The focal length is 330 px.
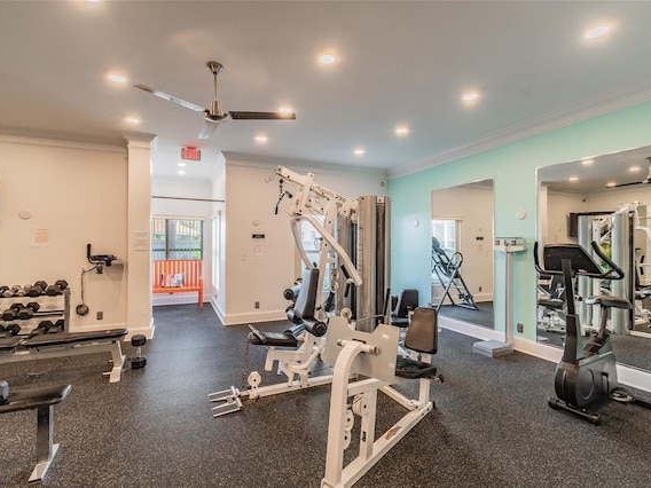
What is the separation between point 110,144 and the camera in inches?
187

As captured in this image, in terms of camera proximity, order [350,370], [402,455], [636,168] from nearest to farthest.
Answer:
1. [350,370]
2. [402,455]
3. [636,168]

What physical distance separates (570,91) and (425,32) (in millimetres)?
1867

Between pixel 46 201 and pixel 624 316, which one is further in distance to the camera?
pixel 46 201

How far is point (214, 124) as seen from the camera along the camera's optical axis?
270cm

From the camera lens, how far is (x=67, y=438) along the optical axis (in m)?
2.27

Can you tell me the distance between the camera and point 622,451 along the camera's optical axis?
7.07ft

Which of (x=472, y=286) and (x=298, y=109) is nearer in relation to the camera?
(x=298, y=109)

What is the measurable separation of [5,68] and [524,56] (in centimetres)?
428

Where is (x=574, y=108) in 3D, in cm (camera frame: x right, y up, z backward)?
(266, 145, -353)

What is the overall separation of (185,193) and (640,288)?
772 centimetres

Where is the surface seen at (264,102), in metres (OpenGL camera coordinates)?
(-0.64, 1.48, -3.43)

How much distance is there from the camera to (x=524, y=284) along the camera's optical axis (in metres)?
4.21

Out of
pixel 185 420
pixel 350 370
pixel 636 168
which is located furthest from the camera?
pixel 636 168

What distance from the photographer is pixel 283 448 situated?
2.17 meters

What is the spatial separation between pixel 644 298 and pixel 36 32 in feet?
18.7

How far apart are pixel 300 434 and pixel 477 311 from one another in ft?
12.9

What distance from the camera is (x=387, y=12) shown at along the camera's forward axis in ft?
6.86

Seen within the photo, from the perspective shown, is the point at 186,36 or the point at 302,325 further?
the point at 302,325

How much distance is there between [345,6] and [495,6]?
0.93m

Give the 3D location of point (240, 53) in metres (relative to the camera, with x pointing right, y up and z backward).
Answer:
(-0.67, 1.49, -2.56)

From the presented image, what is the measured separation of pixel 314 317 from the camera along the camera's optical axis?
3.21m

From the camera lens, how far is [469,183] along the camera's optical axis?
5.02 m
